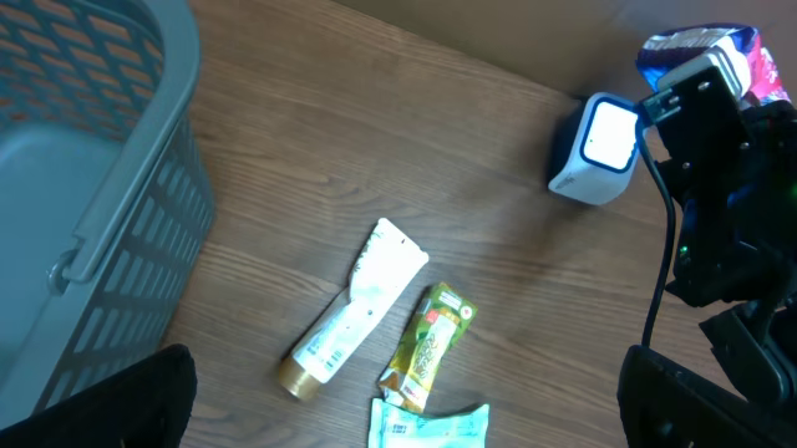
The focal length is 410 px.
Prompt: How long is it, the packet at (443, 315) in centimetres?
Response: Estimated 13.6 cm.

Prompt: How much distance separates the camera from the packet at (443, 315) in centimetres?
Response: I'd say 44.1 cm.

